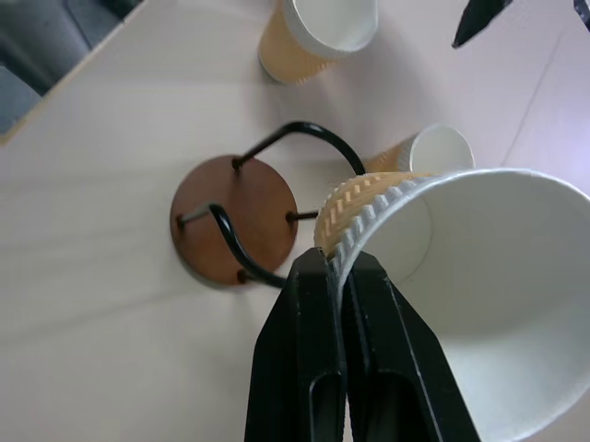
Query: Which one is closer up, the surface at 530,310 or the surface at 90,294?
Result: the surface at 530,310
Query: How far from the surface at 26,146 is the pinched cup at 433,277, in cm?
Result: 26.5 cm
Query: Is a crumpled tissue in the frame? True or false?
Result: false
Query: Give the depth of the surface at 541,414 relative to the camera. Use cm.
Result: 9.4 cm
